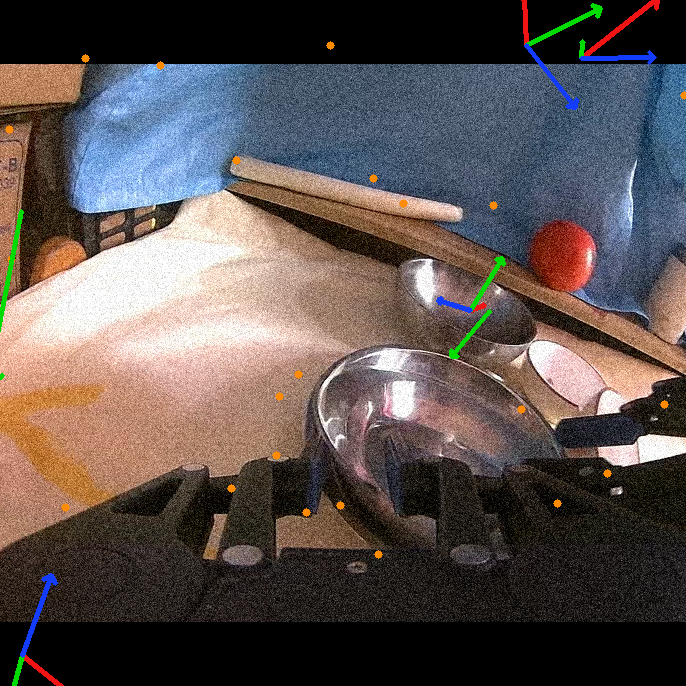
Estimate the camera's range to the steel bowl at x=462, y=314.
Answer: Around 332 mm.
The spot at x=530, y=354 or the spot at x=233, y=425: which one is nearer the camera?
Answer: The spot at x=233, y=425.
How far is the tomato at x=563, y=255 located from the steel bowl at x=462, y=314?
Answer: Around 119 mm.
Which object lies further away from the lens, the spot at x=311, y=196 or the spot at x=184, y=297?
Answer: The spot at x=311, y=196.
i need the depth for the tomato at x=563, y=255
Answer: Around 319 mm.
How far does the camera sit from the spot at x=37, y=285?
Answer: Around 201 mm.
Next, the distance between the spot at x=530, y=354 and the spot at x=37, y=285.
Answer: Around 381 mm.
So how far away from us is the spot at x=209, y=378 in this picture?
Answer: Around 224 mm.
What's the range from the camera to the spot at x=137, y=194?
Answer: Around 277 mm.
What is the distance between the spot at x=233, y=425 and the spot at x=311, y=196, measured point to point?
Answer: Around 245 mm.
